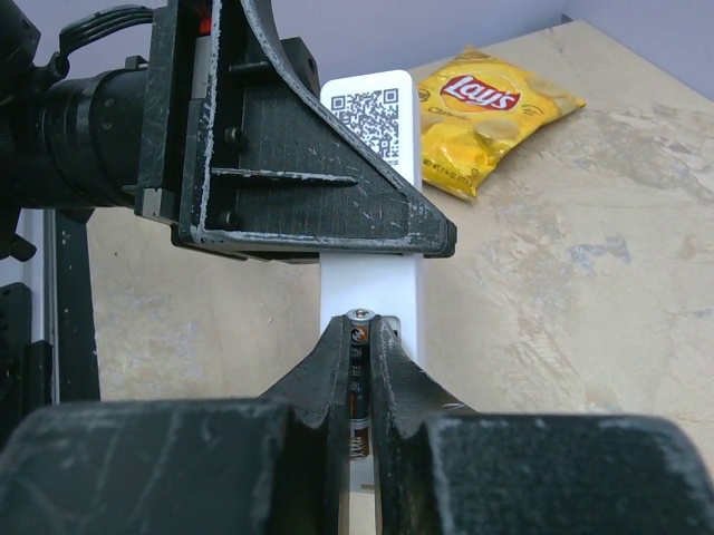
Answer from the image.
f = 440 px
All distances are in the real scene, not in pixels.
Q1. I want to know how far the spot at (254, 315) is from the spot at (541, 194).
A1. 0.300 m

Q2. How far do you reckon the spot at (519, 90) is from the spot at (538, 192)?
A2. 0.128 m

Q3. Please report the distance between the lens and the spot at (212, 395).
A3. 0.338 m

Q4. Are the camera and the spot at (519, 90) more than 0.3 m apart?
A4. Yes

Q5. Is the separation between the spot at (538, 192) and the camera under 0.91 m?
A5. Yes

Q6. Along the viewing direction, how far away is the spot at (460, 212)?
A6. 0.429 m

Q7. Which lies at the greater depth: the spot at (254, 315) or the spot at (671, 152)?
A7. The spot at (671, 152)

Q8. What's the depth of the spot at (541, 194) in this frame?
A8. 0.436 m

